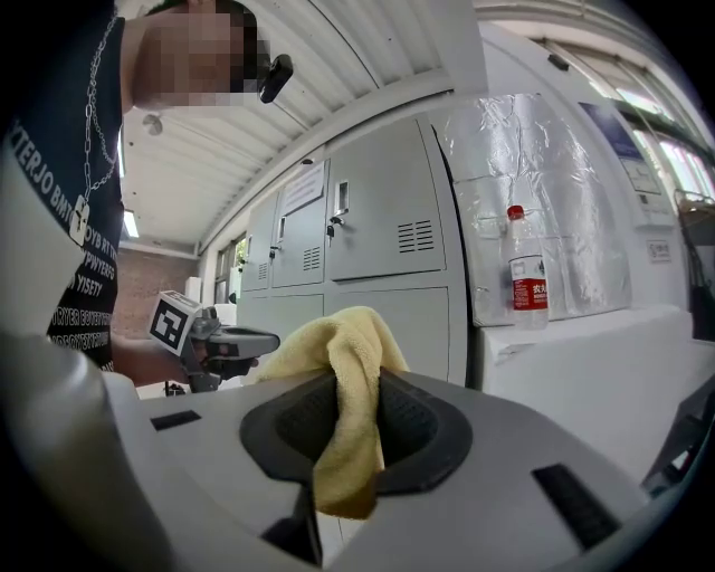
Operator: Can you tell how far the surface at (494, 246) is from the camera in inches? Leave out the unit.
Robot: 11.8
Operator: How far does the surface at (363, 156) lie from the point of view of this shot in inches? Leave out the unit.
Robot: 16.0
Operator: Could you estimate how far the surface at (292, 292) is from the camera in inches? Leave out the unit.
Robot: 19.9
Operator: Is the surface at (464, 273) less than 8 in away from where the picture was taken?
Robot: No.
